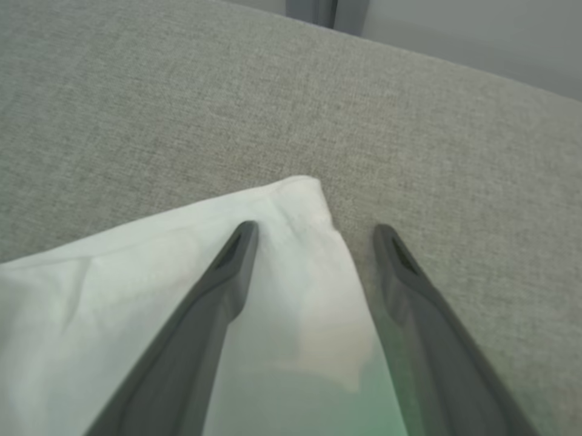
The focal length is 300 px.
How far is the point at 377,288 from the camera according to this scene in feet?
0.312

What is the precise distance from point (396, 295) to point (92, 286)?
0.288 ft

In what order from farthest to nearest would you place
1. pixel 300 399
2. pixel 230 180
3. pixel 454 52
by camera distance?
1. pixel 454 52
2. pixel 230 180
3. pixel 300 399

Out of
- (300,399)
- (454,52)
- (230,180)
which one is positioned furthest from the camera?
(454,52)

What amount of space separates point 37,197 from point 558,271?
184mm

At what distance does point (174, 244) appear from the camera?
0.098m

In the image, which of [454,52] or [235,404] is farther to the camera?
[454,52]

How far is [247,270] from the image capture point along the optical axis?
0.088 m

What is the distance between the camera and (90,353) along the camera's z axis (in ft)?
0.284

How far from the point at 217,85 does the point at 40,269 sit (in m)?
0.086

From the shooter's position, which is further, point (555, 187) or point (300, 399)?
point (555, 187)

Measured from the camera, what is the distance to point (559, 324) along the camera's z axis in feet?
0.305

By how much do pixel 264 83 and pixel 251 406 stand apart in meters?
0.113

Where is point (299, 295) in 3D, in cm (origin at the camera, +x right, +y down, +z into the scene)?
(0.3, 2.4, 9.1)

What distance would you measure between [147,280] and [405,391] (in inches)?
3.34

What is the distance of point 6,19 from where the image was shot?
13.1cm

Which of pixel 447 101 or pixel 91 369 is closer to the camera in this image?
pixel 91 369

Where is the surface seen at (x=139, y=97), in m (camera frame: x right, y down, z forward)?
(-0.057, -0.046, 0.117)

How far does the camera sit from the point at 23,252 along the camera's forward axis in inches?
3.86

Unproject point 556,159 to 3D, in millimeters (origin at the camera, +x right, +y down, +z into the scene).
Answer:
(114, -25, 116)

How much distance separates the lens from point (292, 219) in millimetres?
101

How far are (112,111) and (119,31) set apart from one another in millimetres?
44

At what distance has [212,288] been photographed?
0.078 m
